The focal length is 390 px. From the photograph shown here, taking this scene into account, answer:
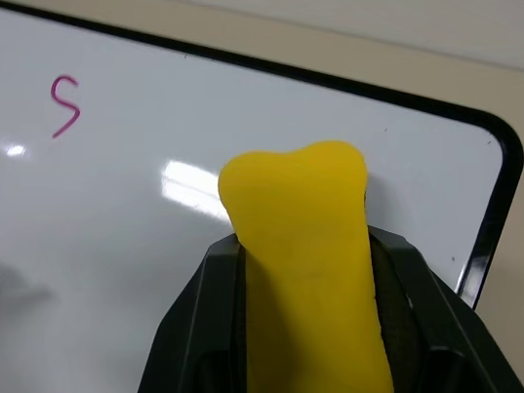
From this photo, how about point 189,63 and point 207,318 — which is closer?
point 207,318

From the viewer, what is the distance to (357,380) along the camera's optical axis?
2.99 inches

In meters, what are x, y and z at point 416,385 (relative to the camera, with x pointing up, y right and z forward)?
(-0.033, 0.027, 0.065)

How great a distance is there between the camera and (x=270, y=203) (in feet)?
0.30

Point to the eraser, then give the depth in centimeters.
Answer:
(309,288), 8.4 centimeters

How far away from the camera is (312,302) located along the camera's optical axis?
0.08 meters

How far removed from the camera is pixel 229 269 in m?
0.08

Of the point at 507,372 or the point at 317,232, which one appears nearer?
the point at 507,372

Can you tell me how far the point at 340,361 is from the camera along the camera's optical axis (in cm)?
7.7

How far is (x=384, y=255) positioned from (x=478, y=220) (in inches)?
1.33

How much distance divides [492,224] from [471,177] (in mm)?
14

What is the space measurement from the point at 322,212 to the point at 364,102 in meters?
0.04

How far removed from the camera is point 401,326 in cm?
7.0

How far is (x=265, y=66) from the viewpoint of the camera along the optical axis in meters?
0.13

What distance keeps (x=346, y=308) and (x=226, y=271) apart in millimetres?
27

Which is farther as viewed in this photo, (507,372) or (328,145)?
(328,145)

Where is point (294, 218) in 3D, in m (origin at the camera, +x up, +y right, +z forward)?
(-0.005, 0.008, 0.090)

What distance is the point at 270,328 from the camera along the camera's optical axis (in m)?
0.08
